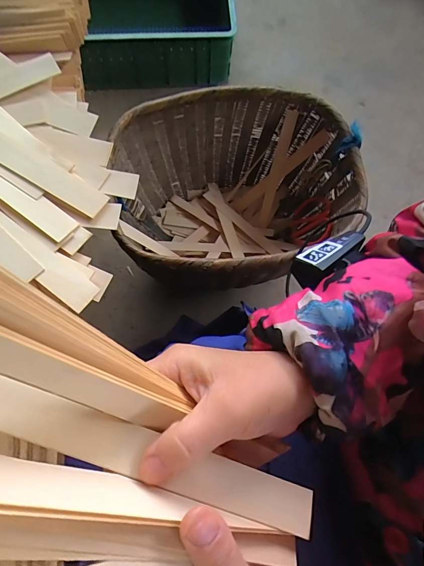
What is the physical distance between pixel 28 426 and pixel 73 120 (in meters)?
0.257

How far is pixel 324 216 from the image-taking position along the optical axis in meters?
0.651

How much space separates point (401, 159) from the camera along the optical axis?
862mm

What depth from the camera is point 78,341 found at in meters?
0.165

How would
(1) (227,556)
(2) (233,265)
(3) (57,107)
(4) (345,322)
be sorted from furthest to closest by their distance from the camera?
(2) (233,265) > (3) (57,107) > (4) (345,322) > (1) (227,556)

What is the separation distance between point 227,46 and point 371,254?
74.4cm

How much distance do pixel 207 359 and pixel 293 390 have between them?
0.165 ft

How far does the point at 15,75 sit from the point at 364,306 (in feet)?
1.144

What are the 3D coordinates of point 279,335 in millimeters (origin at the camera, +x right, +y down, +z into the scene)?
(40, 31, 211)

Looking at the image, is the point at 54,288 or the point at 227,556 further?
the point at 54,288

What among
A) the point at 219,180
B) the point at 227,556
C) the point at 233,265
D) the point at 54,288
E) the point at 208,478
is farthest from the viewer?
the point at 219,180

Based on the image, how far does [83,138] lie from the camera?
1.006ft

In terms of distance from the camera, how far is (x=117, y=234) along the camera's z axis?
1.658ft

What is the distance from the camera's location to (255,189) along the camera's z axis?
2.356 ft

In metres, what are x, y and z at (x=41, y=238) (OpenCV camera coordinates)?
(-0.131, -0.034, 0.270)

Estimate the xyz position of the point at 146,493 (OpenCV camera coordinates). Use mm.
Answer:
(-32, 104, 175)

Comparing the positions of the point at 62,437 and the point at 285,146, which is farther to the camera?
the point at 285,146

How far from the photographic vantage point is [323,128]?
60.1 centimetres

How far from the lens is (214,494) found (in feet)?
0.612

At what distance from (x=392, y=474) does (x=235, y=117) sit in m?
0.586

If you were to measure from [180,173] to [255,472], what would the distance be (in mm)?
654

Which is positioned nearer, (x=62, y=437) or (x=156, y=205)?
(x=62, y=437)

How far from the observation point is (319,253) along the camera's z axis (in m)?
0.305
